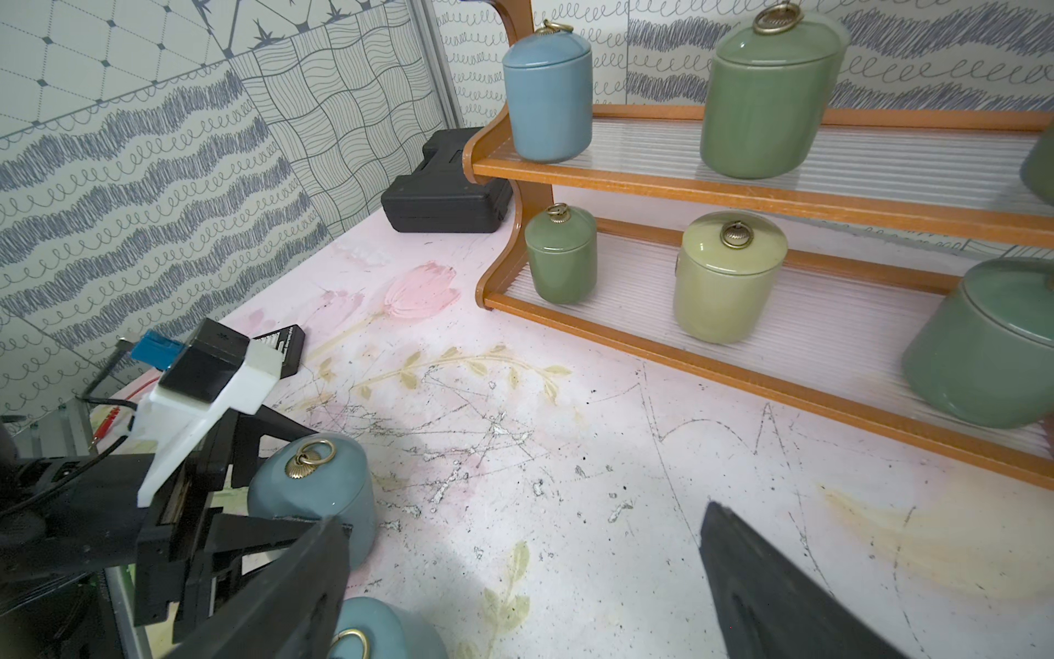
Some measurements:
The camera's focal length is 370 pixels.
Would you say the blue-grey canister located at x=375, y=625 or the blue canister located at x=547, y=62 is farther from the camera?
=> The blue canister is more distant.
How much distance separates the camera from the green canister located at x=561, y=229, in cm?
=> That's 36.8 centimeters.
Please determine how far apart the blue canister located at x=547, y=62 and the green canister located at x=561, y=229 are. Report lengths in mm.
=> Roughly 132 millimeters.
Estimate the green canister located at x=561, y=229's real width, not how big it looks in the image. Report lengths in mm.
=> 70 millimeters wide.
